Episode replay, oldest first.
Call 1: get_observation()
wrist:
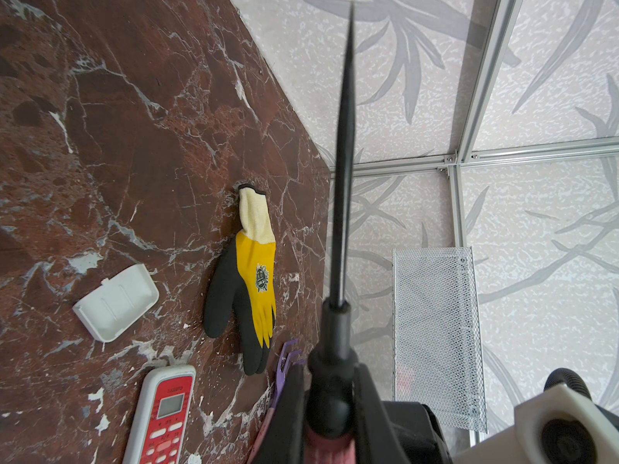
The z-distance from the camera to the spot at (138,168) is 26.0 cm.
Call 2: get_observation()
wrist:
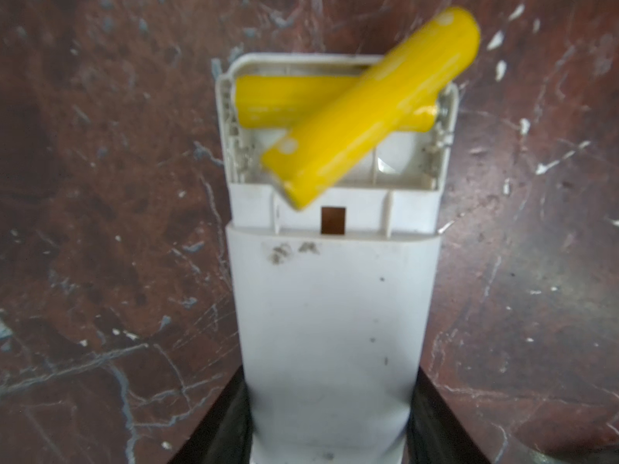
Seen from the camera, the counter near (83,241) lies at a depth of 9.2 cm.
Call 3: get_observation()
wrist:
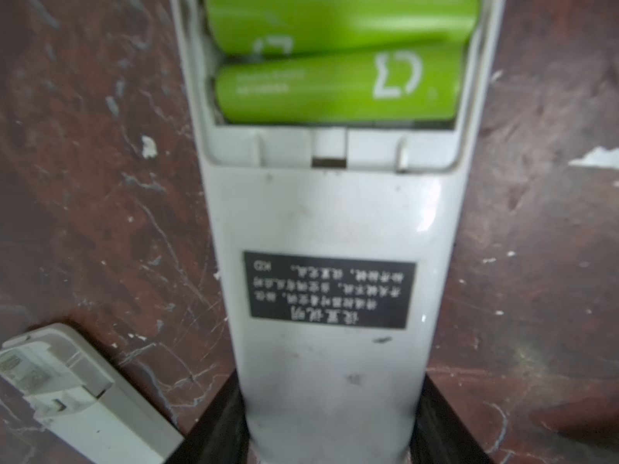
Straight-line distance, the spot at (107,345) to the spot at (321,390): 11.9 cm.
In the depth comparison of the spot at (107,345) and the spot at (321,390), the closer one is the spot at (321,390).
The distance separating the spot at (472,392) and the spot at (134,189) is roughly 13.2 cm.
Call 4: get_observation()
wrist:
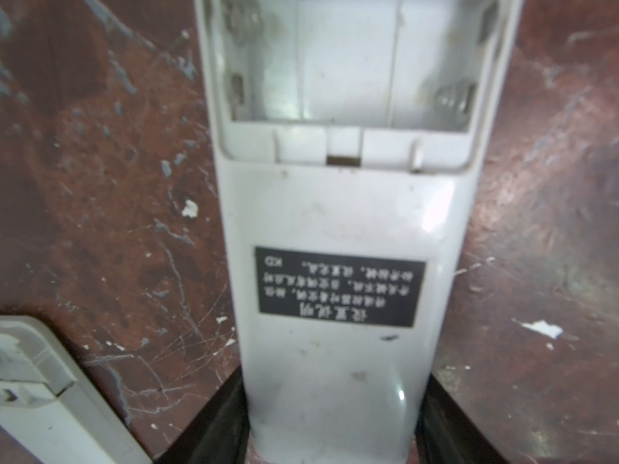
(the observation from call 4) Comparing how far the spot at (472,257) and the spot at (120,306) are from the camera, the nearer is the spot at (472,257).
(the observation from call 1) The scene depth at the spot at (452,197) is 68.8 cm.
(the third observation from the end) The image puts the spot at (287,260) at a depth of 6.3 cm.
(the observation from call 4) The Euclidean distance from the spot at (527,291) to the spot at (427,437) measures 5.0 cm.
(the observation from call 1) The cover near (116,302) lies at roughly 23.6 cm from the camera.
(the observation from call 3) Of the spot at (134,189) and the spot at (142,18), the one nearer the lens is the spot at (142,18).
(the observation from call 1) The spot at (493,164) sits 67.8 cm from the camera.
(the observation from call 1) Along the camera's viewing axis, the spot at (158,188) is 27.8 cm out.
